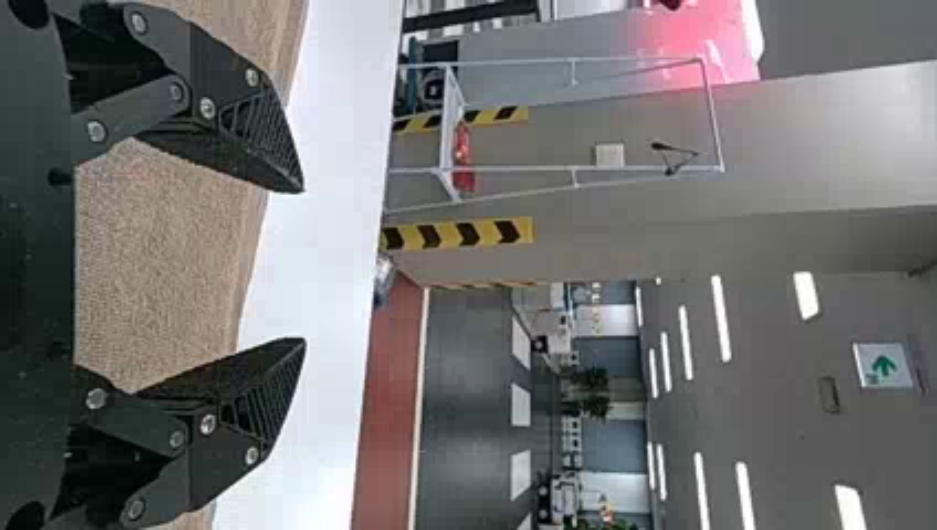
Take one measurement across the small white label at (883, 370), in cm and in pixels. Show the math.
Actual span ≈ 22.9 cm
Edge pixels: (883, 343), (883, 387)
Apparent span = 387 − 343 = 44 px
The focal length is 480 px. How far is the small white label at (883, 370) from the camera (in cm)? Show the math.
Depth = focal length × actual span / apparent span = 480 × 22.9 / 44 = 249.8 cm
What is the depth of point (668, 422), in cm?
1030.7
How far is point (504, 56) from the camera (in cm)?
252.4
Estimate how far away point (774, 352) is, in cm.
440.9
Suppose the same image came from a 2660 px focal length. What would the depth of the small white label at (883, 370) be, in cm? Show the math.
Depth = focal length × actual span / apparent span = 2660 × 22.9 / 44 = 1384.4 cm
